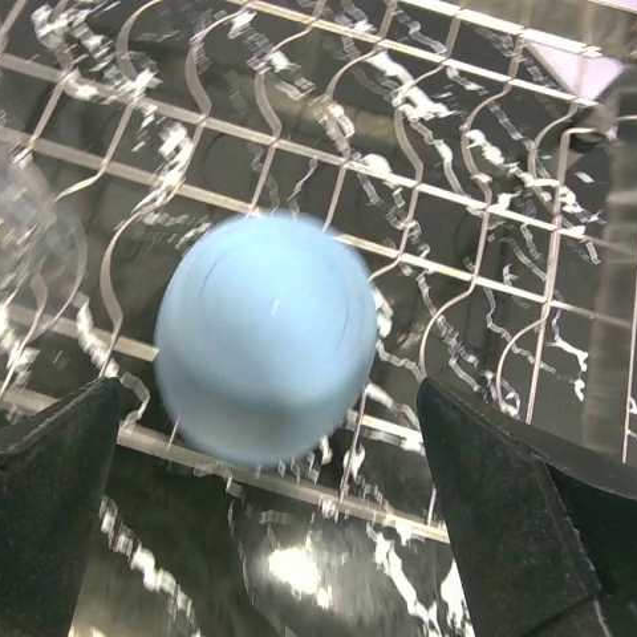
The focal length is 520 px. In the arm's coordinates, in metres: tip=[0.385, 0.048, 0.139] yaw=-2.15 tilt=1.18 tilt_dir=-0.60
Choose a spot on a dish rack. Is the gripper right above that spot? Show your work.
Dish rack: at (589, 29)
Going straight down, the gripper lands at: (268, 391)
Error right in the image ~ 0.185 m
Error up in the image ~ 0.220 m
Image right, in the arm's axes = (cos(yaw), sin(yaw)) = (cos(-2.15), sin(-2.15)) = (-0.547, -0.837)
Image up, in the arm's axes = (-sin(yaw), cos(yaw)) = (0.837, -0.547)
Move = error right * image right + error up * image up = 0.185 * (-0.547, -0.837) + 0.220 * (0.837, -0.547) = (0.083, -0.275) m
Target = tip + move = (0.385, 0.048) + (0.083, -0.275) = (0.468, -0.227) m
Length of the move = sqrt(0.083**2 + (-0.275)**2) = 0.287 m
Lined up (within 0.02 m)? 0.287 >= 0.02, so no
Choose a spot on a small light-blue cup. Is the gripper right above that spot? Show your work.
Small light-blue cup: at (267, 332)
Going straight down, the gripper lands at: (268, 391)
Error right in the image ~ -0.001 m
Error up in the image ~ 0.010 m
Image right, in the arm's axes = (cos(yaw), sin(yaw)) = (cos(-2.15), sin(-2.15)) = (-0.547, -0.837)
Image up, in the arm's axes = (-sin(yaw), cos(yaw)) = (0.837, -0.547)
Move = error right * image right + error up * image up = -0.001 * (-0.547, -0.837) + 0.010 * (0.837, -0.547) = (0.009, -0.005) m
Target = tip + move = (0.385, 0.048) + (0.009, -0.005) = (0.394, 0.043) m
Length of the move = sqrt(0.009**2 + (-0.005)**2) = 0.010 m
Lined up (within 0.02 m)? 0.010 < 0.02, so yes
